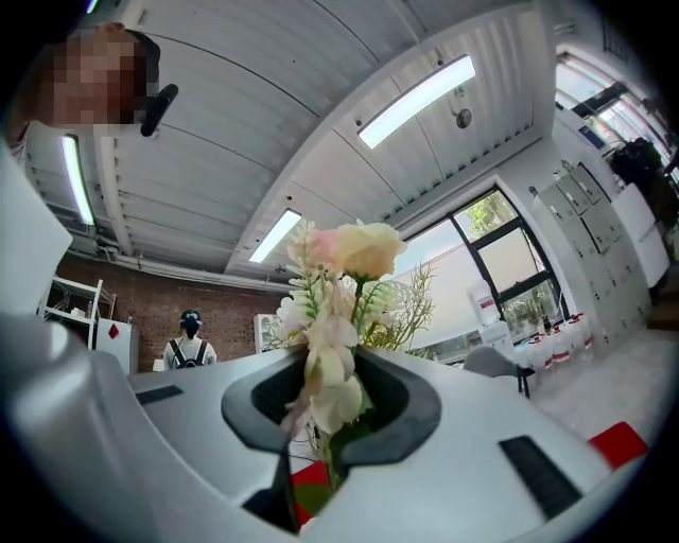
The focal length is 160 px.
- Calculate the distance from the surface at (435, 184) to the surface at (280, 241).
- It comes to 2.68 metres.
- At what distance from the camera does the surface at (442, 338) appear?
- 2.10 metres, roughly.
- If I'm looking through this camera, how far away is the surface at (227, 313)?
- I'd say 2.75 metres.
